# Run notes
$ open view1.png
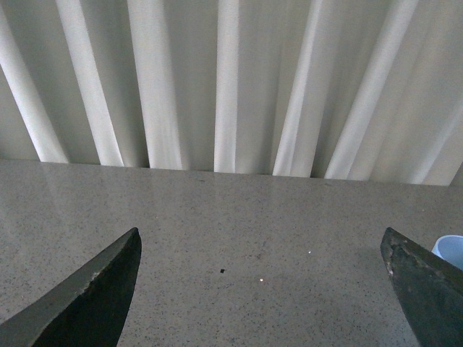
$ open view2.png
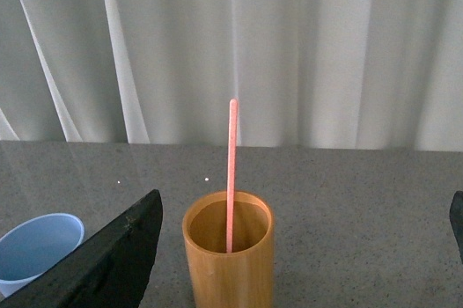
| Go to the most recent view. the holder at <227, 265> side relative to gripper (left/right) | left |
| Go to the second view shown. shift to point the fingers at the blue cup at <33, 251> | left 24.9 cm and down 22.1 cm |
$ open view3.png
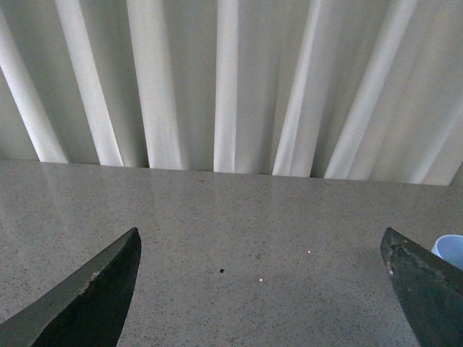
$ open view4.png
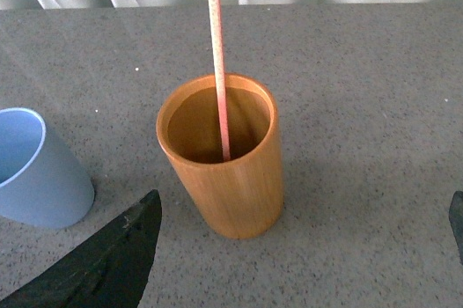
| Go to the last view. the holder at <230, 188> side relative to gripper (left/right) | left |
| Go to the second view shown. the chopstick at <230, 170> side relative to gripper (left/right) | left |
